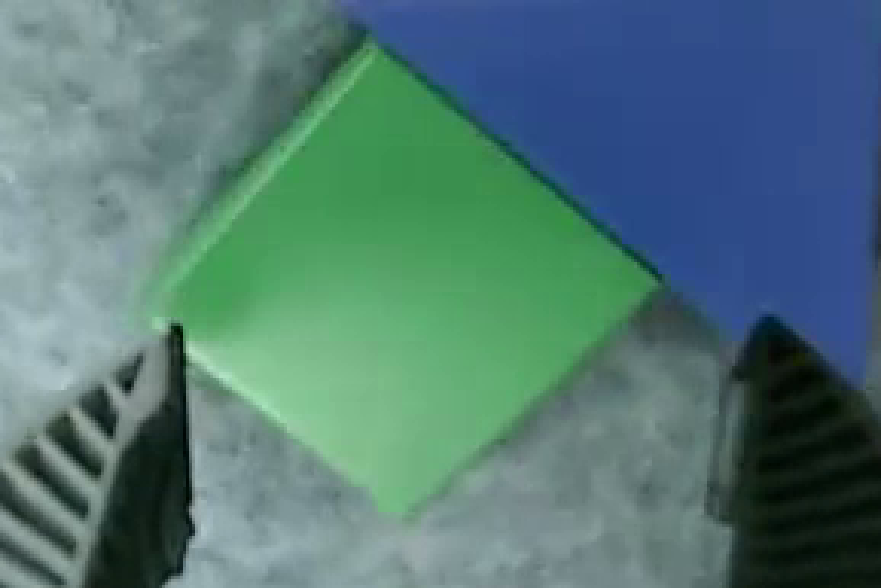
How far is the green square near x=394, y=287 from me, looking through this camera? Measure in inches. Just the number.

5.1

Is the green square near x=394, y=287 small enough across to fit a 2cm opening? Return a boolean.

false

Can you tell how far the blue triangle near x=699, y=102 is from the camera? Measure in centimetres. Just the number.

12.3

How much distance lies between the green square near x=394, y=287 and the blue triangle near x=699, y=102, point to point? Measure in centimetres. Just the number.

3.2

